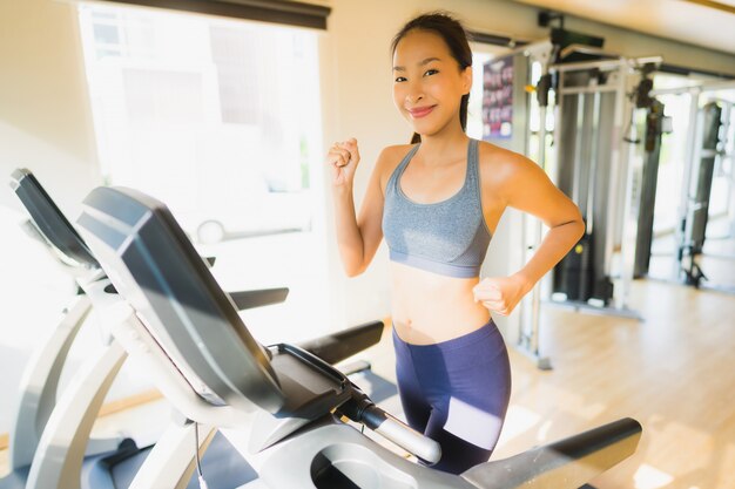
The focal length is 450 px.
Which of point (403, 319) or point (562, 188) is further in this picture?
point (562, 188)

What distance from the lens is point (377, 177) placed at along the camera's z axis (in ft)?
3.83

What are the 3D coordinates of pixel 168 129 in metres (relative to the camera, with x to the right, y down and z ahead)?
(-2.36, -1.36, 5.27)

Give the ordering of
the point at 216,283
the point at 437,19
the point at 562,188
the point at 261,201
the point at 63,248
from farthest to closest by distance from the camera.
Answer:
the point at 261,201
the point at 562,188
the point at 63,248
the point at 437,19
the point at 216,283

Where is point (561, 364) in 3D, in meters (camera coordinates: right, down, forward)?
(1.23, 0.76, 2.83)

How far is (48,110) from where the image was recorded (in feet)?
6.91

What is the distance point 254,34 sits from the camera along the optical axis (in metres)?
6.10

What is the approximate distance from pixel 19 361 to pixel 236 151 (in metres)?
4.18

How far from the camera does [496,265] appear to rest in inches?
117

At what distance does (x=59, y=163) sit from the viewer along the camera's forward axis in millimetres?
2152

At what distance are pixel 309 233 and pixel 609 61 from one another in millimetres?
4131

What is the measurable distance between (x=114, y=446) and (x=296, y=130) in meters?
4.96

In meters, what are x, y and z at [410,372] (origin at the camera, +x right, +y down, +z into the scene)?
(0.10, 0.31, 1.08)

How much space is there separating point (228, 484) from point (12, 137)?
5.93 feet

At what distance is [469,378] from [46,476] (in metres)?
1.26

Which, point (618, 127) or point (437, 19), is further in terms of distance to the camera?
point (618, 127)

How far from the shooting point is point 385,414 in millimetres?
777

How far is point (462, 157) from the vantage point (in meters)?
1.01

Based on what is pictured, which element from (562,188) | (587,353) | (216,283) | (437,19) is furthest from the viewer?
(562,188)

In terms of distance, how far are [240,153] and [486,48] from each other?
3.67 metres

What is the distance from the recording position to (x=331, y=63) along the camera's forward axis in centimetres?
291

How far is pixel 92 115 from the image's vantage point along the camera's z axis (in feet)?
7.32

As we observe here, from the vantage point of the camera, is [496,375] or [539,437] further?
[539,437]
